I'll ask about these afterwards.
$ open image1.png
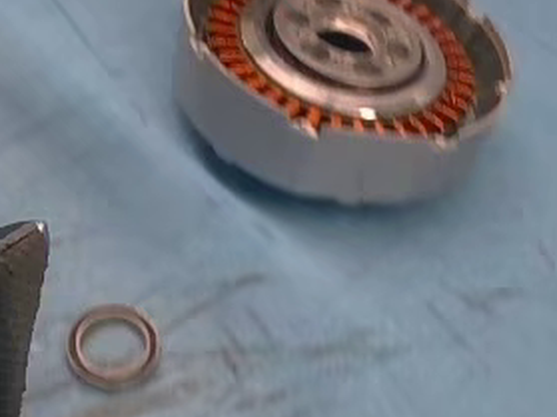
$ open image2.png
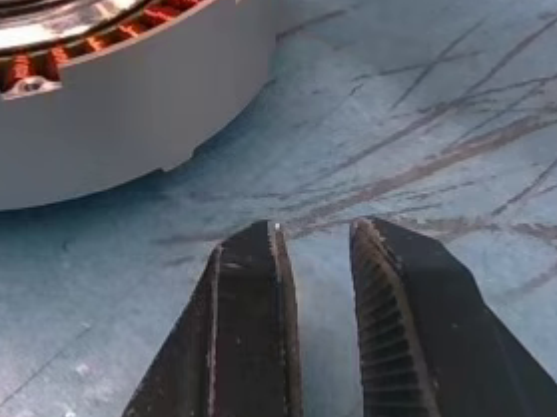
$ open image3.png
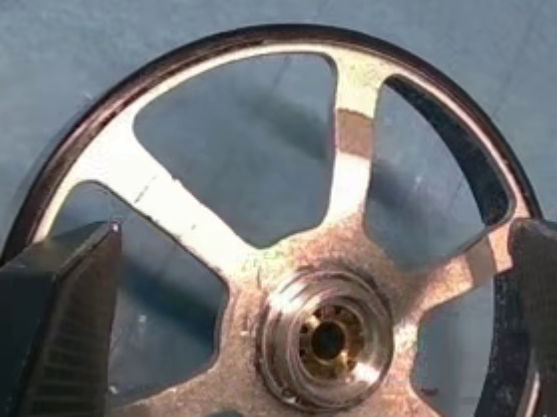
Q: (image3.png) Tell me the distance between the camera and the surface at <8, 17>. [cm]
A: 13.4
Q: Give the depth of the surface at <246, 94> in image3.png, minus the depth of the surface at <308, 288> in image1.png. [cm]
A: -5.7
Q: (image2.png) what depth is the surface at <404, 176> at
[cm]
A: 13.5
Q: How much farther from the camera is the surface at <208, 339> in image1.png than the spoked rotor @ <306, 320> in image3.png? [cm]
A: 8.5
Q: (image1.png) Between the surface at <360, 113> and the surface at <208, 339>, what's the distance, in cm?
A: 7.1
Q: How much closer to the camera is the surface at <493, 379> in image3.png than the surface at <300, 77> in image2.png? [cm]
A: 2.8
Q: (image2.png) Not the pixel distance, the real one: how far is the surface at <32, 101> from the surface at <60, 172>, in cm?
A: 1.4
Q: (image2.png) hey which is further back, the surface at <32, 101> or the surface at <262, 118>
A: surface at <262, 118>
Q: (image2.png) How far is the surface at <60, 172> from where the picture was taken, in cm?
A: 11.4
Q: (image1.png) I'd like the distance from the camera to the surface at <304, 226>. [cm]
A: 21.6
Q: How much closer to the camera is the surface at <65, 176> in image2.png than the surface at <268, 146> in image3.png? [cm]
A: 3.0
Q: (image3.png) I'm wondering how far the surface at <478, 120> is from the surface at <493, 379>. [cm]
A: 4.0
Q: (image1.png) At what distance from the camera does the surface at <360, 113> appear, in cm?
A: 20.7
